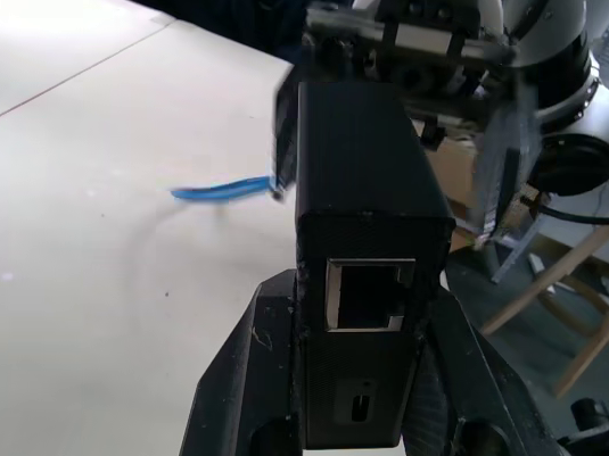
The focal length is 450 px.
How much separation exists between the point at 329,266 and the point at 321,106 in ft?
0.13

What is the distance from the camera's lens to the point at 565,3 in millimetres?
232

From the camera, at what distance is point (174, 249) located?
0.942ft

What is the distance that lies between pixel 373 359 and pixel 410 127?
4.4cm

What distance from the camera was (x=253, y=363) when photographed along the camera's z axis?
0.217ft

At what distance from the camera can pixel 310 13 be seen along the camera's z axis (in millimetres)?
150

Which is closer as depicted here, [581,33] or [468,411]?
[468,411]

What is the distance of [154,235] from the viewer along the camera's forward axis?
0.954 feet

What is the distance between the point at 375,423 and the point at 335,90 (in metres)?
0.07

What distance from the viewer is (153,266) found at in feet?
0.88

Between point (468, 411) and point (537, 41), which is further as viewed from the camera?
point (537, 41)

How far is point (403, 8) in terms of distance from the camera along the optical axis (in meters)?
0.15

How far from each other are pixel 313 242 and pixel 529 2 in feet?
0.77

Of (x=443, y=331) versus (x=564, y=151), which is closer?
(x=443, y=331)

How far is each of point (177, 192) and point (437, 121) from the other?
0.739ft

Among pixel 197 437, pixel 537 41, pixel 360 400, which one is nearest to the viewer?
pixel 197 437

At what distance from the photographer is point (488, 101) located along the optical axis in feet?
0.50

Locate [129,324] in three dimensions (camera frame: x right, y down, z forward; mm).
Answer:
(-91, 50, 230)

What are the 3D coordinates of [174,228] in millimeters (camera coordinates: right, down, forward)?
(-87, 0, 303)

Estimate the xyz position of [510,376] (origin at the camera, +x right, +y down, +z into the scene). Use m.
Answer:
(0.031, 0.022, 0.066)

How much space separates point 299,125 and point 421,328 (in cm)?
4.3

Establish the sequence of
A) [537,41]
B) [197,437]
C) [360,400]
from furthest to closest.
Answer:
[537,41] → [360,400] → [197,437]

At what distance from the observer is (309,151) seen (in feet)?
0.26
